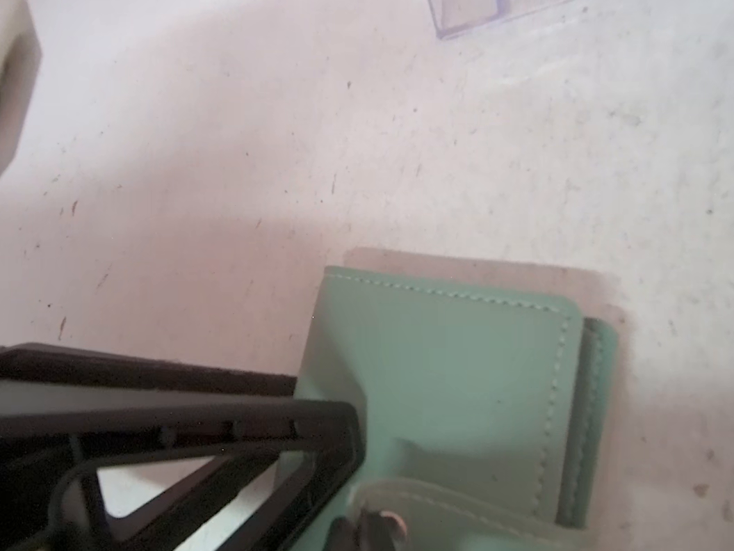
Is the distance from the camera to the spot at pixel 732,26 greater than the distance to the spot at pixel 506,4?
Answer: no
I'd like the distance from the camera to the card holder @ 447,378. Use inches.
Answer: The depth is 4.3 in.
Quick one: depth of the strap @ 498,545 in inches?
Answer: That's 3.6 in.
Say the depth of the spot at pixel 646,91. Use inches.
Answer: Roughly 4.7 in from the viewpoint.
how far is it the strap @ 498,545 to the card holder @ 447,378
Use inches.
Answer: About 1.3 in apart.
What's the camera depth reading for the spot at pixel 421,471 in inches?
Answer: Estimated at 4.2 in.
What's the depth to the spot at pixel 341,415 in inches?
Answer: That's 4.4 in.
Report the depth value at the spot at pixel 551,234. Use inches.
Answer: It's 4.8 in away.
